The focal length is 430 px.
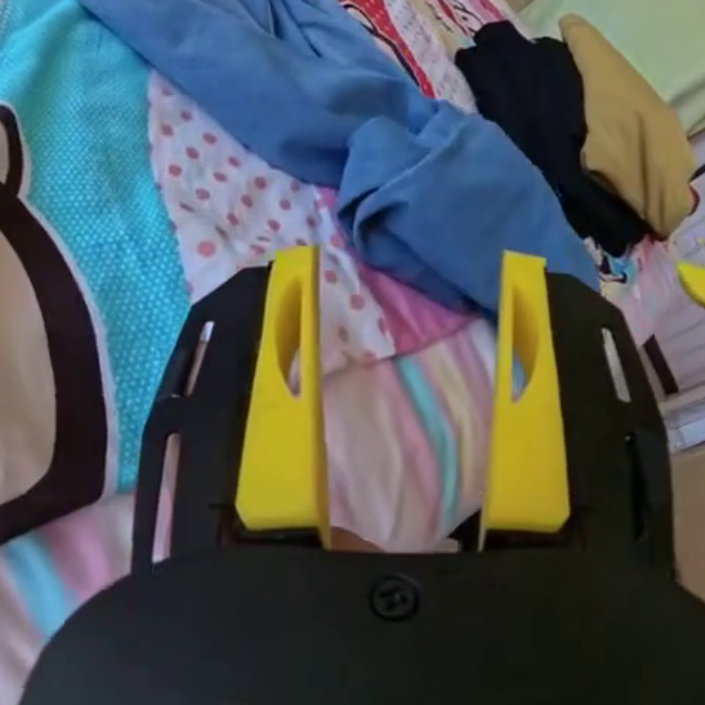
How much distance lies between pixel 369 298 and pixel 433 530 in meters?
0.152

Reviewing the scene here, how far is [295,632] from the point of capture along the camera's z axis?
0.168 feet

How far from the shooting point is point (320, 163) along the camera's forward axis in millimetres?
277

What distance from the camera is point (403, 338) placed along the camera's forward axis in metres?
0.273

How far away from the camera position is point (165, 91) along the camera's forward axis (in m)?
0.236

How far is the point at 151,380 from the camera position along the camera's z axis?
178 millimetres

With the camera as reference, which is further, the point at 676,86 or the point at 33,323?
the point at 676,86

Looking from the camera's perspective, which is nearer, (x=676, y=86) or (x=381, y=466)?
(x=381, y=466)

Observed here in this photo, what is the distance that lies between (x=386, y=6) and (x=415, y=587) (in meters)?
0.701

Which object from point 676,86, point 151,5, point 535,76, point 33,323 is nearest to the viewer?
point 33,323

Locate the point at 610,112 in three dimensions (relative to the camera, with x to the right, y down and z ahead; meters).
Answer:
(0.362, -0.328, 0.473)

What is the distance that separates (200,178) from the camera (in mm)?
235

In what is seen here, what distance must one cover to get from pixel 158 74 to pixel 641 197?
0.641 meters

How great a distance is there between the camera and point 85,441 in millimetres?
152

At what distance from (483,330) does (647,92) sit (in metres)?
0.547

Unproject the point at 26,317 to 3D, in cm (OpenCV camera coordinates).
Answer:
(-13.0, -0.7, 14.8)

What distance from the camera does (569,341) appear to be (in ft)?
0.284

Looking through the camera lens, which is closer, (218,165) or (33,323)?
(33,323)

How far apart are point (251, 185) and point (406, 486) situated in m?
0.205

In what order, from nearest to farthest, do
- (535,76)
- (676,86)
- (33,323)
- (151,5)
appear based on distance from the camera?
(33,323) → (151,5) → (535,76) → (676,86)

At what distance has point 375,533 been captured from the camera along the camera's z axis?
230mm

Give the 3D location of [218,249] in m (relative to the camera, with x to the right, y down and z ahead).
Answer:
(-0.071, -0.052, 0.220)
